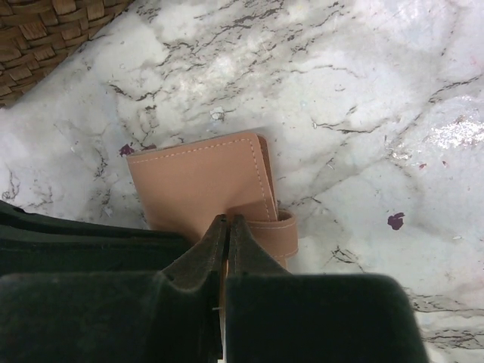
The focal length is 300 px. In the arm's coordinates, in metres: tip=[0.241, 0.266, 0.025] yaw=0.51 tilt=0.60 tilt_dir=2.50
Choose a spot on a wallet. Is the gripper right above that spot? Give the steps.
Wallet: at (187, 183)
Spot straight below the gripper: (243, 206)
Gap right in the image ~ -0.024 m
Gap up in the image ~ 0.018 m
Image right, in the arm's axes = (cos(yaw), sin(yaw)) = (cos(0.51), sin(0.51)) = (0.873, 0.488)
Image up, in the arm's axes = (-sin(yaw), cos(yaw)) = (-0.488, 0.873)
Move = gap right * image right + gap up * image up = -0.024 * (0.873, 0.488) + 0.018 * (-0.488, 0.873) = (-0.030, 0.004) m
Goal = tip + move = (0.241, 0.266) + (-0.030, 0.004) = (0.211, 0.270) m
Length of the move = sqrt((-0.030)**2 + 0.004**2) = 0.030 m
Lined up (within 0.02 m)? 0.030 >= 0.02, so no
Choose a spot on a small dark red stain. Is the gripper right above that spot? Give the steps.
Small dark red stain: at (395, 221)
Spot straight below the gripper: (243, 206)
Gap right in the image ~ 0.080 m
Gap up in the image ~ -0.001 m
Image right, in the arm's axes = (cos(yaw), sin(yaw)) = (cos(0.51), sin(0.51)) = (0.873, 0.488)
Image up, in the arm's axes = (-sin(yaw), cos(yaw)) = (-0.488, 0.873)
Move = gap right * image right + gap up * image up = 0.080 * (0.873, 0.488) + (-0.001) * (-0.488, 0.873) = (0.070, 0.038) m
Goal = tip + move = (0.241, 0.266) + (0.070, 0.038) = (0.311, 0.304) m
Length of the move = sqrt(0.070**2 + 0.038**2) = 0.080 m
Lined up (within 0.02 m)? 0.080 >= 0.02, so no
